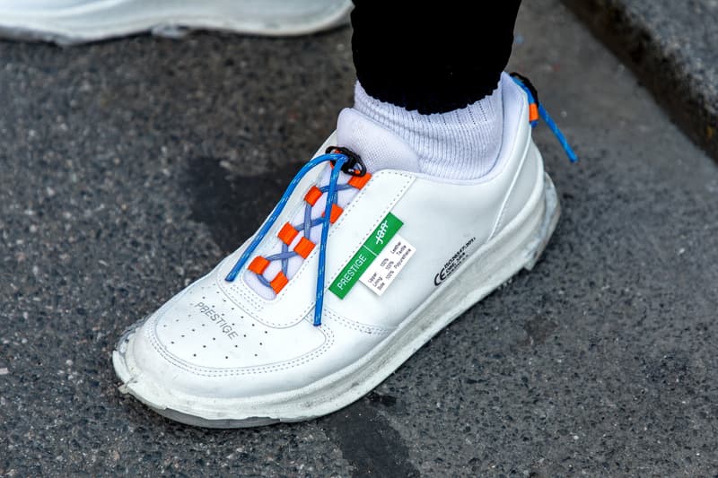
From the viewpoint of this photo, the white leather upper @ (353, 317) is 0.72 m away.
From the viewpoint of this photo, the point at (372, 64) is 0.68 m away.
A string stretched from the white ribbed sock @ (445, 134) to the shoe toe cap @ (216, 346) would measure 0.18 m.
Looking through the camera, the white sneaker @ (364, 289) is about 0.72 m away.
Of the two, the point at (684, 42) and the white ribbed sock, the one nearest the camera is the white ribbed sock.
